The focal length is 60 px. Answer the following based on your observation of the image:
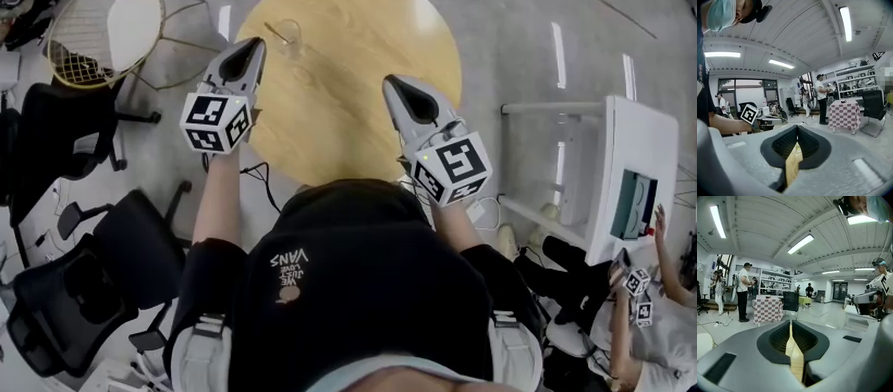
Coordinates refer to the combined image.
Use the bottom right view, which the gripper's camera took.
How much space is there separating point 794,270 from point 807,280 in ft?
8.983

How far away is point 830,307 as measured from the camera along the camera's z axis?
4.182 meters

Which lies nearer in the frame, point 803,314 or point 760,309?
point 760,309

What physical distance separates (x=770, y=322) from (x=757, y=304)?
2.663ft

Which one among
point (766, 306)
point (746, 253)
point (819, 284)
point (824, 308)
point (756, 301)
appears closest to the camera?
point (756, 301)

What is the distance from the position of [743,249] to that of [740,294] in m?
2.740

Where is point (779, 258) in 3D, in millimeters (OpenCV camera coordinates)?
(-943, -2305, 3238)

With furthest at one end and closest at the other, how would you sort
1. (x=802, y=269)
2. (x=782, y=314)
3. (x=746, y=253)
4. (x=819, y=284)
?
(x=819, y=284), (x=802, y=269), (x=746, y=253), (x=782, y=314)

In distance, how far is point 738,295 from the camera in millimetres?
1171

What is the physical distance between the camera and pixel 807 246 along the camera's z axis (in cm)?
208.3

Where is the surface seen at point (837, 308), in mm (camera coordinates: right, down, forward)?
(3352, 1111, 3988)

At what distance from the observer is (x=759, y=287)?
90.47 inches

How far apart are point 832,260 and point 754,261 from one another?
8.667 metres

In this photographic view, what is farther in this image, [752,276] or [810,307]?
[752,276]

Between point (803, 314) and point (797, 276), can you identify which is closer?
point (803, 314)

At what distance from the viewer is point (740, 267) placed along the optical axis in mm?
5485

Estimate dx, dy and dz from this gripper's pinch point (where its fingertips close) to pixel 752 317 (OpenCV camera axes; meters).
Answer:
(-1.452, 0.778, 1.533)

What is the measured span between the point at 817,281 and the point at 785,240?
540.0 cm

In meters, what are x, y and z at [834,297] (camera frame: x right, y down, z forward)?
(4.796, 0.415, 6.364)

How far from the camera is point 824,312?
3093 millimetres

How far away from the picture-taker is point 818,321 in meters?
2.051

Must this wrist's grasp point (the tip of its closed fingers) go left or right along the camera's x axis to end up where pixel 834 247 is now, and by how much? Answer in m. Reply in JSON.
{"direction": "right", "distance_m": 1.732}

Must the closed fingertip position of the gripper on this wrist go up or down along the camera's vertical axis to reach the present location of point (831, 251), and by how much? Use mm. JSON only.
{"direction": "up", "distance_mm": 2040}

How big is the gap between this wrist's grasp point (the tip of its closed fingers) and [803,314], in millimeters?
2795

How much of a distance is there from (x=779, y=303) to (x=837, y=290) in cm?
717.6

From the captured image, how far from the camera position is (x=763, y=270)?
2405 mm

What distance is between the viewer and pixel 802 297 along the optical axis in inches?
136.82
